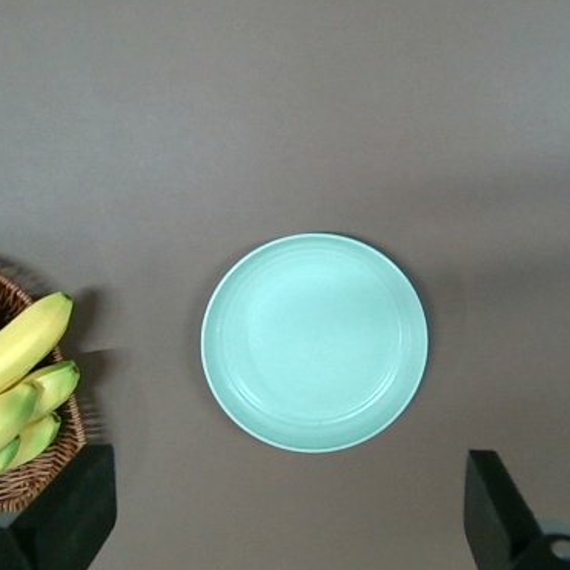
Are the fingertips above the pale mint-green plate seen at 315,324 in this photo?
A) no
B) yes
A
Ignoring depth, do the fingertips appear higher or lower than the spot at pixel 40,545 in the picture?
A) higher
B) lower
A
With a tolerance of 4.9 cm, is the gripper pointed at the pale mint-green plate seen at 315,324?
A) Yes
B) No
A
